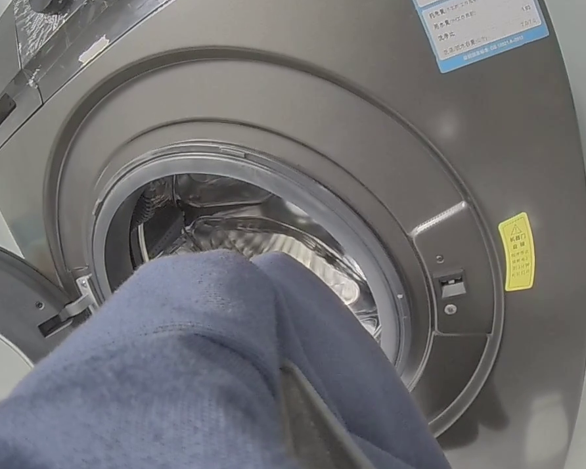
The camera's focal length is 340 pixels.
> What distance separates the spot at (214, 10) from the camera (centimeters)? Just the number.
18.0
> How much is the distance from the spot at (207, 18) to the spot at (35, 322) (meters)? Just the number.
0.365
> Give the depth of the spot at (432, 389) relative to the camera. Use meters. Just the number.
0.282
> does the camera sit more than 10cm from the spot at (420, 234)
yes
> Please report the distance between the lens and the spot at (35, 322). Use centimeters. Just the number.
31.9
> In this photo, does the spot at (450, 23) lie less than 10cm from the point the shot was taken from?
no
